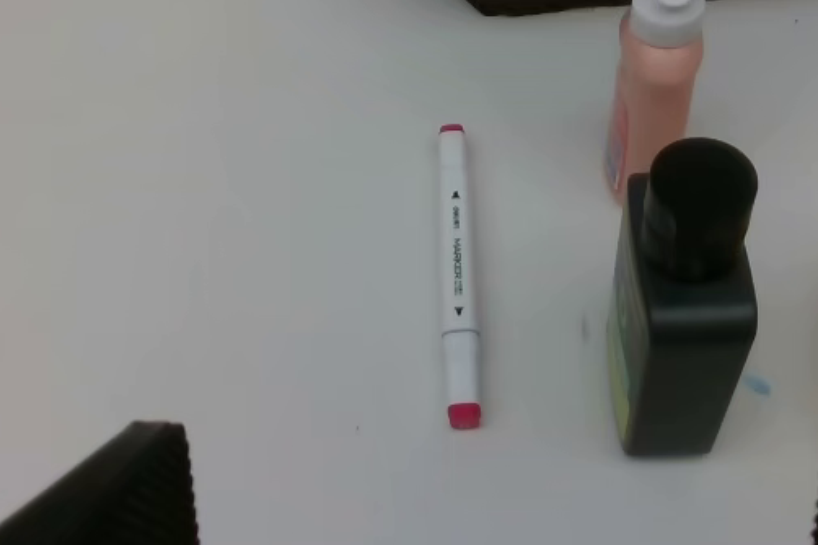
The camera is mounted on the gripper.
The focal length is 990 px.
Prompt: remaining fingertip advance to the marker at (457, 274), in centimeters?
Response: approx. 27.0cm

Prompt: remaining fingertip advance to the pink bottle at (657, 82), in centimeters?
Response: approx. 27.4cm

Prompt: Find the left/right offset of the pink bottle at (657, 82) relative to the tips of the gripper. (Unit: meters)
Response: right 0.069m

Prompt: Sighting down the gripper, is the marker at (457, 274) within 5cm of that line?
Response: no

